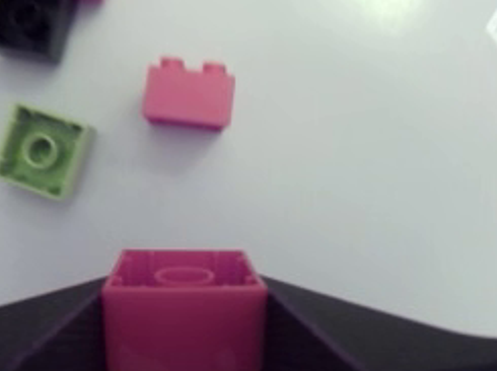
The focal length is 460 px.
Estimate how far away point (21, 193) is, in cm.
19.4
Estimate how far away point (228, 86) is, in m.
0.163
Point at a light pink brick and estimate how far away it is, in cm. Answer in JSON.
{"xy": [187, 92], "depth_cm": 16.3}
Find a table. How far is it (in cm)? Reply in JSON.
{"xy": [445, 181], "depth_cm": 19.4}
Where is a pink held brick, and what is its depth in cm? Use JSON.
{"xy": [185, 305], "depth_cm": 8.9}
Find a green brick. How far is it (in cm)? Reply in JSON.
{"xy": [45, 151], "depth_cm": 18.3}
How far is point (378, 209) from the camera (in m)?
0.193
